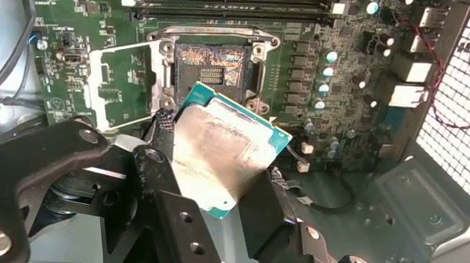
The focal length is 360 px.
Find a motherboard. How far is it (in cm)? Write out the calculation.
Location: (310, 44)
Endpoints: (37, 67), (433, 67)
Span in the image = 433 - 37 = 396 px
True span ≈ 30.0 cm
Depth = focal length · true span / span in the image = 360 · 30.0 / 396 = 27.3 cm
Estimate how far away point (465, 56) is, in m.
0.234
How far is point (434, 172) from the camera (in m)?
0.260
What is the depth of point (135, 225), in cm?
9.6
